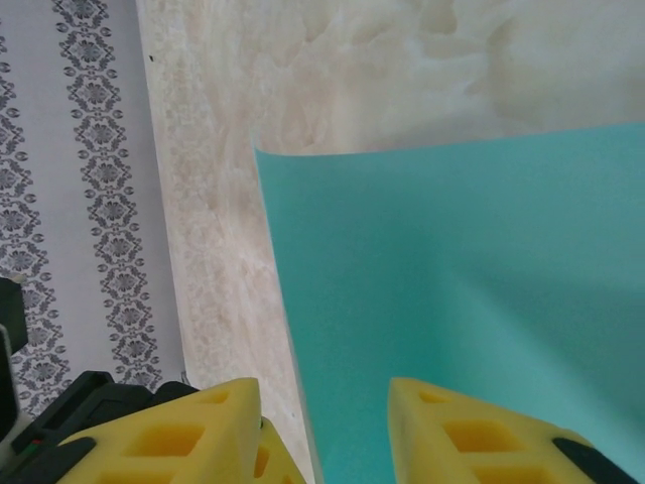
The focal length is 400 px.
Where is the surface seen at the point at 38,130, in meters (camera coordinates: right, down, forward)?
(-0.407, -0.166, 0.561)

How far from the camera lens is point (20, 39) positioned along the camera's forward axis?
53.8 cm

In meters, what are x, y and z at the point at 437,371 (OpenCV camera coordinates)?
(0.039, 0.042, 0.134)

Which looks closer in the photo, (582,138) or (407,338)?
(582,138)

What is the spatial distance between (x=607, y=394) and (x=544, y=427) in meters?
0.035

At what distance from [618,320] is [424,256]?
0.057 metres

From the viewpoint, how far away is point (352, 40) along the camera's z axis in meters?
0.148

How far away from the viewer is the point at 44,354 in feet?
1.972

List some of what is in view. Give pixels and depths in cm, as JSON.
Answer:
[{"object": "marbled beige counter", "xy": [333, 71], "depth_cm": 16.2}]

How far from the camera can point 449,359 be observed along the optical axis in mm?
128

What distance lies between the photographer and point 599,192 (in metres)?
0.084

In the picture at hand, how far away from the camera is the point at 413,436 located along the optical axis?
0.070 m

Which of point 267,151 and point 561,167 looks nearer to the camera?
point 561,167

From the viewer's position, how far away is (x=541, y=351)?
101mm

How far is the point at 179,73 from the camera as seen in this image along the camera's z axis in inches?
15.25

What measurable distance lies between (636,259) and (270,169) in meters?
0.182

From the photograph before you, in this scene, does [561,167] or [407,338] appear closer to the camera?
[561,167]

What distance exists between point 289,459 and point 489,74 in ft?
0.425
